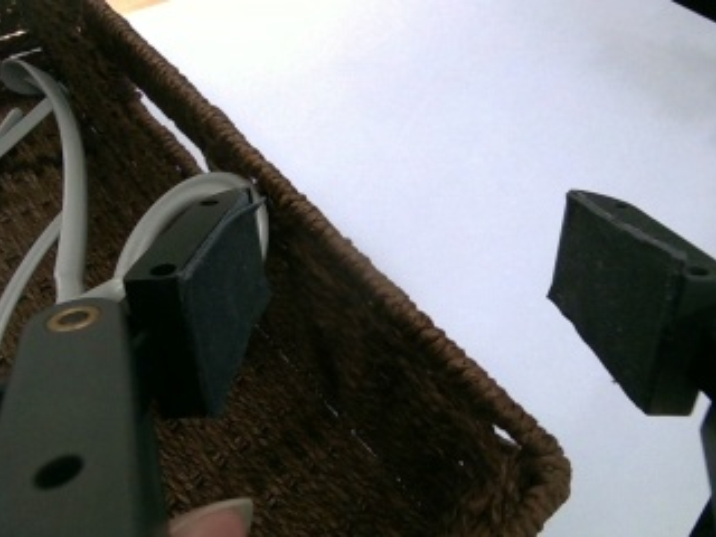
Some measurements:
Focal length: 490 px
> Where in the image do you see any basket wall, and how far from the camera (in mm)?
(356, 262), 134 mm
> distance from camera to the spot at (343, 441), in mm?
218
